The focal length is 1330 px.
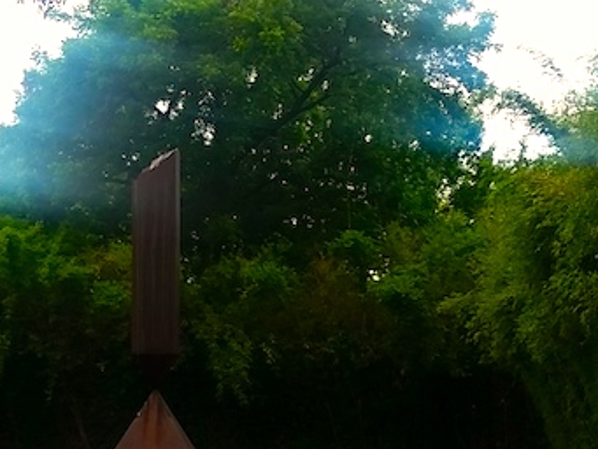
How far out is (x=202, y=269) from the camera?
2683cm

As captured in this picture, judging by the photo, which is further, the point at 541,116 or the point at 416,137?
the point at 416,137

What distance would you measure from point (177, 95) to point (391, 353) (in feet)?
21.8

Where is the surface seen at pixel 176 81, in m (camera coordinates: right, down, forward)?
(-2.35, -2.71, 25.74)

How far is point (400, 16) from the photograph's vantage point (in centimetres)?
2719

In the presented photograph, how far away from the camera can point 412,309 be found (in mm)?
24159

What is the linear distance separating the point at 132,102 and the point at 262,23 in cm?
291

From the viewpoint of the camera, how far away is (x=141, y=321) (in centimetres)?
1712

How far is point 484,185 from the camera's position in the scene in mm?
30611

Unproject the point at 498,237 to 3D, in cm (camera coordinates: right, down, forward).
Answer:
(262, 18, 1754)

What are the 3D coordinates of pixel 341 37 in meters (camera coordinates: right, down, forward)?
(0.84, -3.73, 27.24)

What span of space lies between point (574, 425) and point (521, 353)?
1392mm

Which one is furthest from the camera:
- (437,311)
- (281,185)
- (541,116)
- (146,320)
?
(281,185)

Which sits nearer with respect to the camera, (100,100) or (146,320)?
(146,320)

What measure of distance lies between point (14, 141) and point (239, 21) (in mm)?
5069

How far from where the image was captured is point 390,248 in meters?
27.1

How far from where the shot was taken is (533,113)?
14553mm

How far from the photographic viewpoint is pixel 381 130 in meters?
27.6

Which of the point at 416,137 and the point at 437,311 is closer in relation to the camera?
the point at 437,311

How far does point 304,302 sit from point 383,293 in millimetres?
1498

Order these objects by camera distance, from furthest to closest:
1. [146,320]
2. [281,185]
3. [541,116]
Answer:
[281,185], [146,320], [541,116]

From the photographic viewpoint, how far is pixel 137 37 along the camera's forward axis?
83.7ft

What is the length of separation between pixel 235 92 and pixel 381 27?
11.0ft
